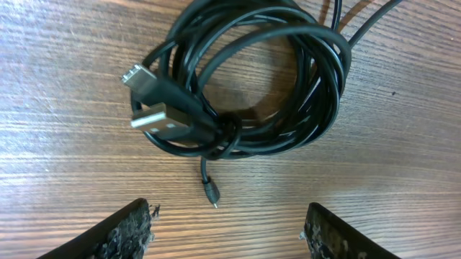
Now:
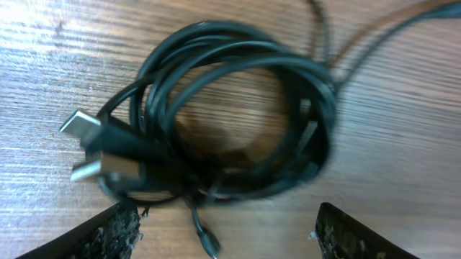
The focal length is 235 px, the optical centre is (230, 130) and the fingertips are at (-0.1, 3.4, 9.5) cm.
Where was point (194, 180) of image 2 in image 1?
[220, 134]
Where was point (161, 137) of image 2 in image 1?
[196, 93]
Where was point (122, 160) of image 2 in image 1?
[177, 112]
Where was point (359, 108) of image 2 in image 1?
[366, 67]
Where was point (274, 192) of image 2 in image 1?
[279, 150]
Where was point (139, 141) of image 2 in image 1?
[185, 96]
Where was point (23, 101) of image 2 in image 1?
[56, 50]
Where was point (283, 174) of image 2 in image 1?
[288, 133]
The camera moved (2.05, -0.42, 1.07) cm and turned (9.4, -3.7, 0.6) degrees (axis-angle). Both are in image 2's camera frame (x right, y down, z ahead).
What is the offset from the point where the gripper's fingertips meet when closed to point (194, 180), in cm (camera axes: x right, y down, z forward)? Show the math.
In image 1: (220, 134)
Lens distortion: small
Without the rotation = (220, 134) rotated by (-9.4, 3.7, -0.6) degrees = (235, 173)
Parallax in x = 235 − 194 = 41 px
Pixels from centre = 235 − 230 = 5 px
Depth = (focal length × move right − pixels from centre × move ahead) ÷ parallax = (235 × 2.05 − 5 × 1.07) ÷ 41 = (481.75 − 5.35) ÷ 41 = 476.4 ÷ 41 = 11.6 cm
Right of the camera = (x − centre x) × depth ÷ focal length = (194 − 230) × 11.6 ÷ 235 = -1.8 cm
Down from the camera = (y − centre y) × depth ÷ focal length = (180 − 130) × 11.6 ÷ 235 = 2.5 cm
Offset = (right, down, depth) − fingertips = (-1.8, 2.5, 11.6) − (-0.1, 3.4, 9.5) = (-1.7, -0.9, 2.1) cm
Between the fingers? no
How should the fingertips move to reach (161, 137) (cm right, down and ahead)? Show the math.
In image 1: (196, 93)
Lens distortion: small
Without the rotation = (196, 93) rotated by (-9.4, 3.7, -0.6) degrees = (212, 132)
Parallax in x = 212 − 161 = 51 px
Pixels from centre = 212 − 230 = -18 px
Depth = (focal length × move right − pixels from centre × move ahead) ÷ parallax = (235 × 2.05 − (-18) × 1.07) ÷ 51 = (481.75 − (-19.26)) ÷ 51 = 501.01 ÷ 51 = 9.8 cm
Right of the camera = (x − centre x) × depth ÷ focal length = (161 − 230) × 9.8 ÷ 235 = -2.9 cm
Down from the camera = (y − centre y) × depth ÷ focal length = (137 − 130) × 9.8 ÷ 235 = 0.3 cm
Offset = (right, down, depth) − fingertips = (-2.9, 0.3, 9.8) − (-0.1, 3.4, 9.5) = (-2.8, -3.1, 0.3) cm
Between the fingers? no
